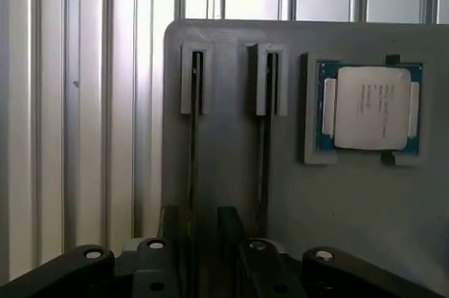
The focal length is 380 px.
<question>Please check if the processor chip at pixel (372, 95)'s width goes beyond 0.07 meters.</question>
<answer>no</answer>
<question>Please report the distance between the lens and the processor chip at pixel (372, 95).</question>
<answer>Looks like 0.188 meters.</answer>
